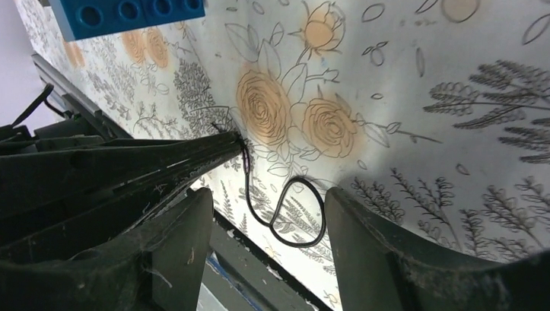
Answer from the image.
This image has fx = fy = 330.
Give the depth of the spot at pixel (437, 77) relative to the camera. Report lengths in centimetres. 9.7 cm
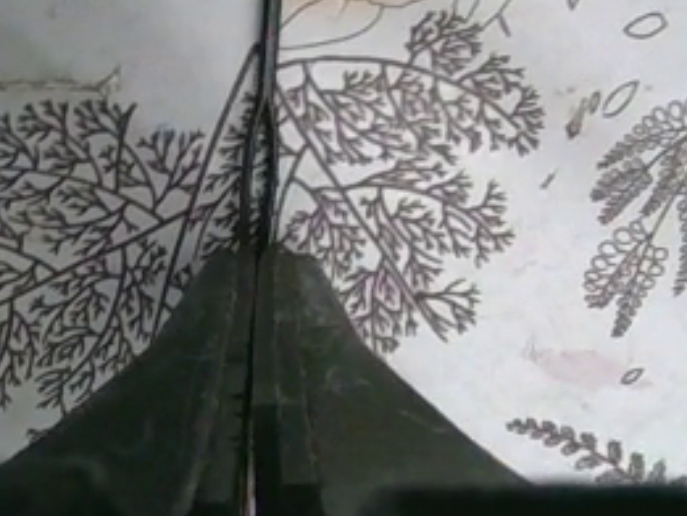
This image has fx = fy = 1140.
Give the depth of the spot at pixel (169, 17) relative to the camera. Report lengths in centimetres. 14.3 cm
